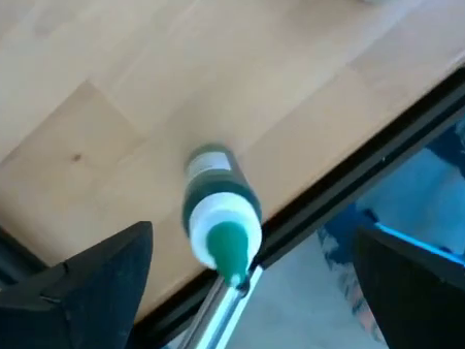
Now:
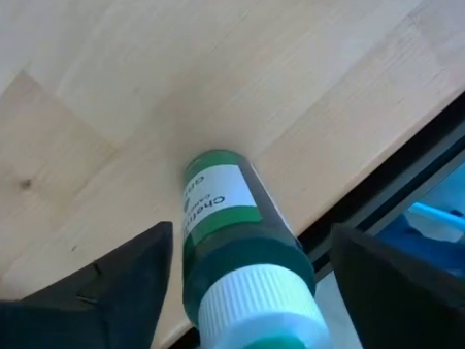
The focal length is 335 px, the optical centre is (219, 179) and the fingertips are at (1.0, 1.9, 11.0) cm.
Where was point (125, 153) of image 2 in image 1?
[149, 141]
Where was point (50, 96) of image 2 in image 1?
[103, 99]
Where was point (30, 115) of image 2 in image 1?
[87, 110]
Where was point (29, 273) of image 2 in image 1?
[69, 227]
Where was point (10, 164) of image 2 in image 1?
[68, 143]
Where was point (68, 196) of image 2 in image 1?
[105, 169]
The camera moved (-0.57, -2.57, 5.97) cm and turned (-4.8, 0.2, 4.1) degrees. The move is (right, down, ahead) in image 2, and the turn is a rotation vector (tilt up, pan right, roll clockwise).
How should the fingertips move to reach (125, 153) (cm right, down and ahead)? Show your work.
Match in image 1: (149, 141)
Lens distortion: small
With the camera's turn undone = (149, 141) rotated by (4.8, -0.2, -4.1) degrees = (143, 117)
Parallax in y = 117 - 153 = -36 px
Pixels from centre = 117 - 179 = -62 px
Depth = (focal length * move down - pixels from centre * move ahead) / parallax = (335 * (-2.57) - (-62) * 5.97) / (-36) = (-860.95 - (-370.14)) / (-36) = -490.81 / (-36) = 13.6 cm
Right of the camera = (x - centre x) * depth / focal length = (125 - 219) * 13.6 / 335 = -3.8 cm
Down from the camera = (y - centre y) * depth / focal length = (153 - 179) * 13.6 / 335 = -1.1 cm
Offset = (right, down, depth) - fingertips = (-3.8, -1.1, 13.6) - (1.0, 1.9, 11.0) = (-4.8, -3.0, 2.6) cm
Between the fingers? no
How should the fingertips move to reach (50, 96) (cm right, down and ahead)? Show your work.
Match in image 1: (103, 99)
Lens distortion: small
With the camera's turn undone = (103, 99) rotated by (4.8, -0.2, -4.1) degrees = (92, 77)
Parallax in x = 92 - 50 = 42 px
Pixels from centre = 92 - 219 = -127 px
Depth = (focal length * move right - pixels from centre * move ahead) / parallax = (335 * (-0.57) - (-127) * 5.97) / 42 = (-190.95 - (-758.19)) / 42 = 567.24 / 42 = 13.5 cm
Right of the camera = (x - centre x) * depth / focal length = (50 - 219) * 13.5 / 335 = -6.8 cm
Down from the camera = (y - centre y) * depth / focal length = (96 - 179) * 13.5 / 335 = -3.3 cm
Offset = (right, down, depth) - fingertips = (-6.8, -3.3, 13.5) - (1.0, 1.9, 11.0) = (-7.8, -5.2, 2.5) cm
Between the fingers? no
